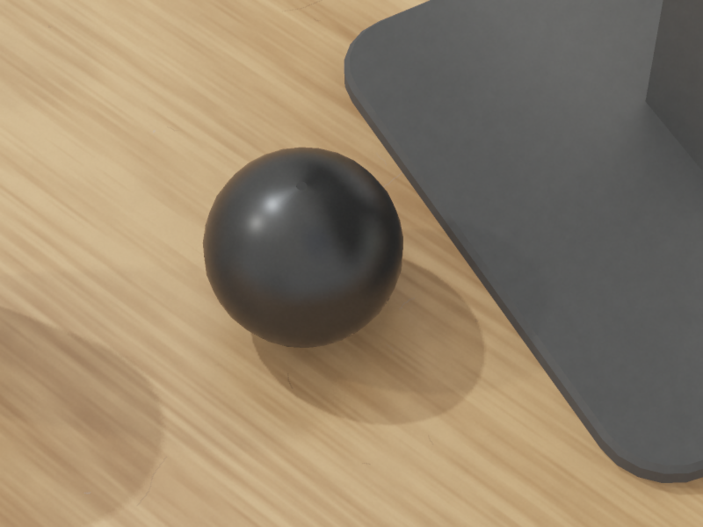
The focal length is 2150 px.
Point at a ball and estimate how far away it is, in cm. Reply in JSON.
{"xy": [303, 247], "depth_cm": 68.2}
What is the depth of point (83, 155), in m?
0.78
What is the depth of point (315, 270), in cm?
68.4
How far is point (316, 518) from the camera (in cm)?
69.4
